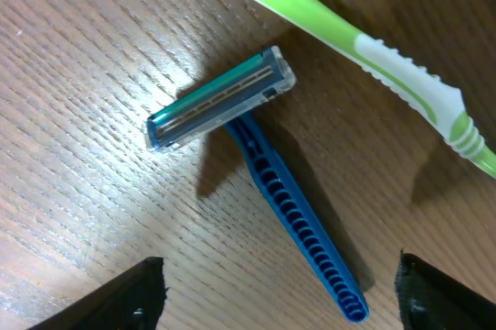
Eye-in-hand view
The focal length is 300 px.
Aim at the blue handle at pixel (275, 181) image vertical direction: up
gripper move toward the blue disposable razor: 1 cm left / 5 cm up / 1 cm forward
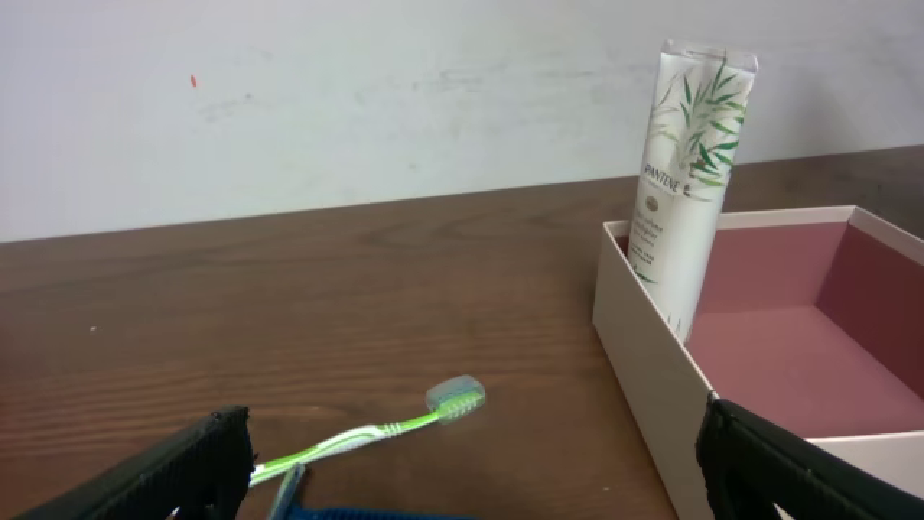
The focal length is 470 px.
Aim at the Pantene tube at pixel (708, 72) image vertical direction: up
